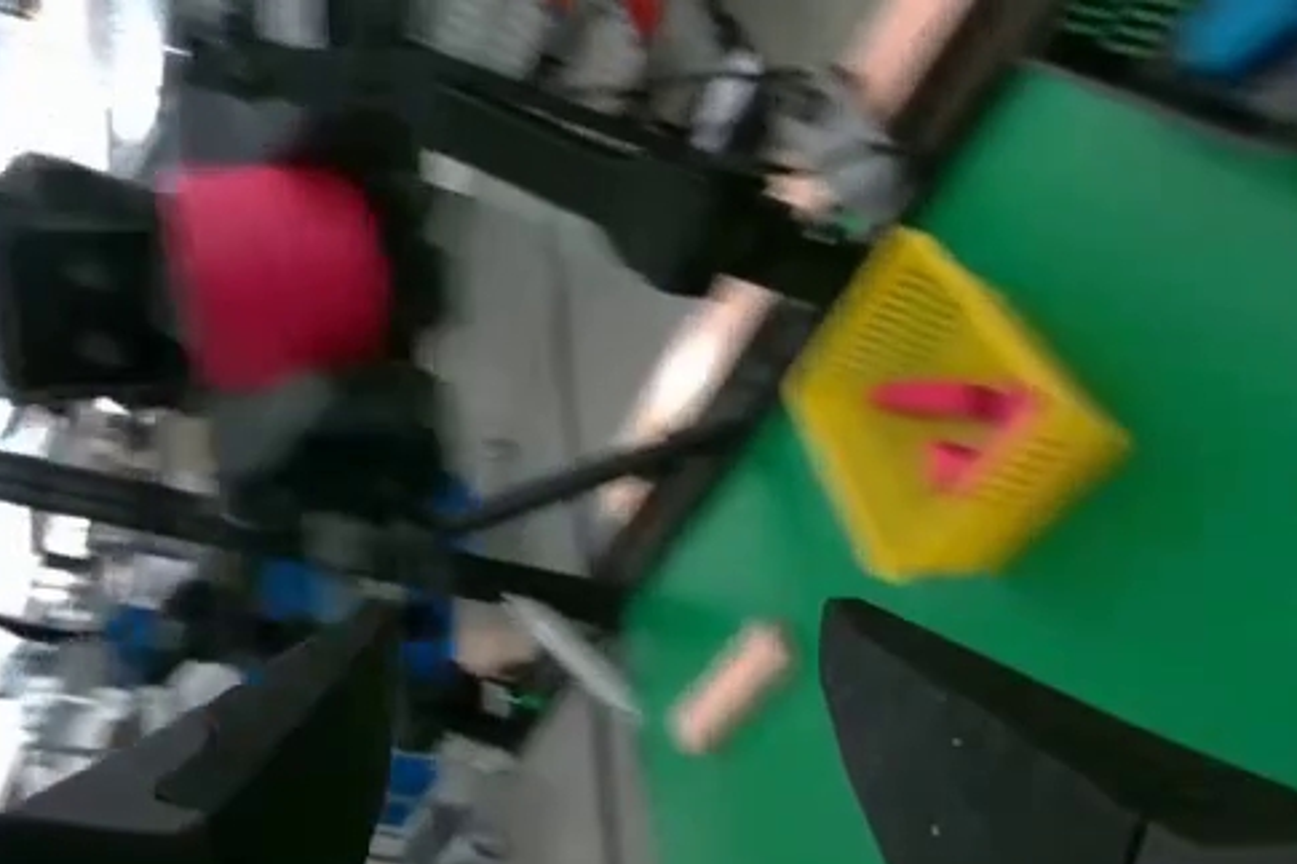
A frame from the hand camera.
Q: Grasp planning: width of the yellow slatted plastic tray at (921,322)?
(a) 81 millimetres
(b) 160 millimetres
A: (b) 160 millimetres
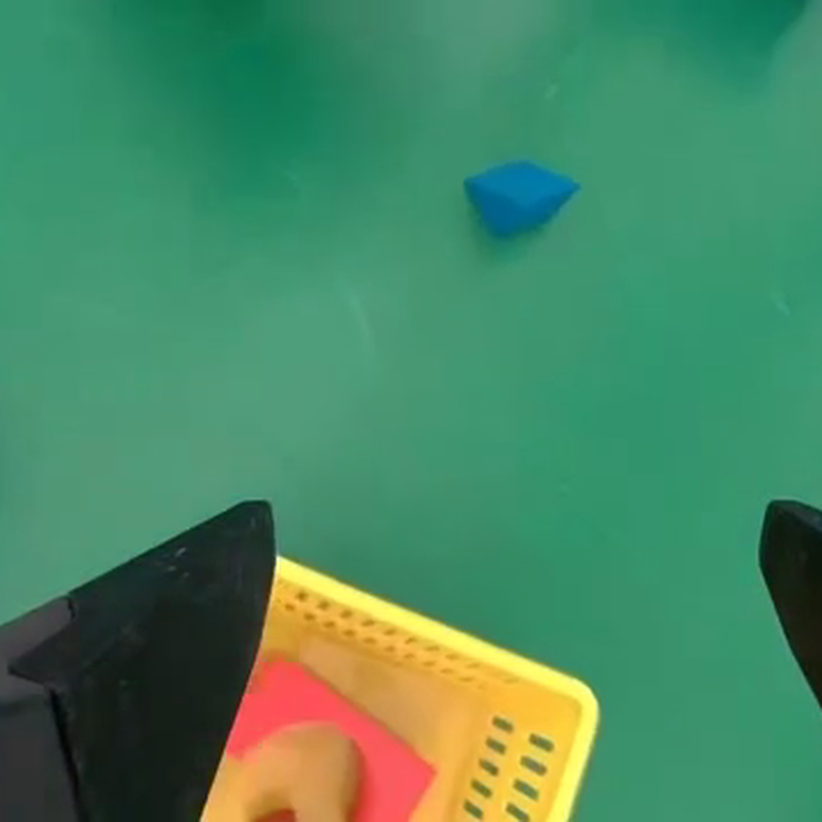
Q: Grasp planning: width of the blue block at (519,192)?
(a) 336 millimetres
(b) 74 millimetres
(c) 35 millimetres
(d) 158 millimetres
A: (c) 35 millimetres
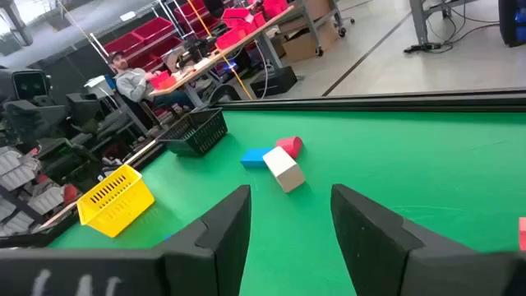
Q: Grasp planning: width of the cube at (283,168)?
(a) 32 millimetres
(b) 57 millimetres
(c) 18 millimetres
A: (a) 32 millimetres
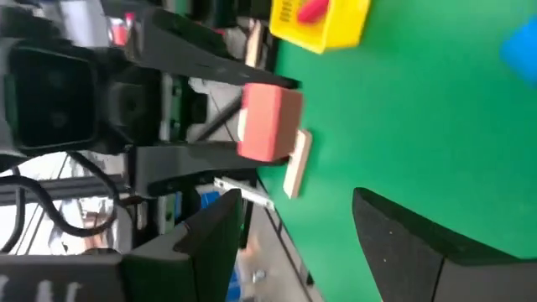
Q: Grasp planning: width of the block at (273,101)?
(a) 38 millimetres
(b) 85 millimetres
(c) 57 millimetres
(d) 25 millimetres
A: (d) 25 millimetres
